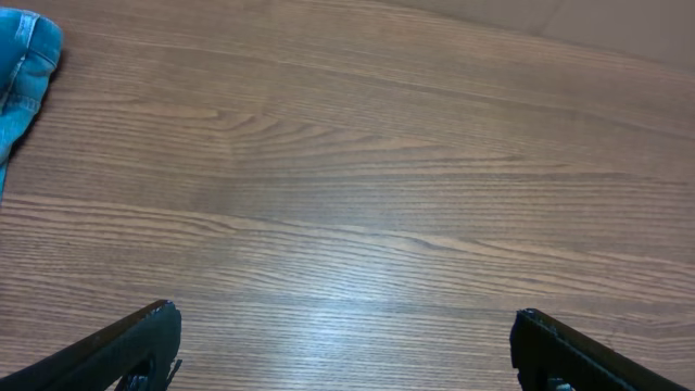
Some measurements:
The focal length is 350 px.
What's the length of the vector from the spot at pixel (237, 89) to the spot at pixel (623, 369), in inches? Use a full sentence.

As the crow flies, the spot at pixel (237, 89) to the spot at pixel (623, 369) is 16.4 inches.

Distance of the spot at pixel (471, 144) from camera < 41 inches?

Yes

Give me the depth of the spot at pixel (201, 70). Answer in inches. Use a full sentence.

From the viewpoint of this photo, the spot at pixel (201, 70) is 16.1 inches away.

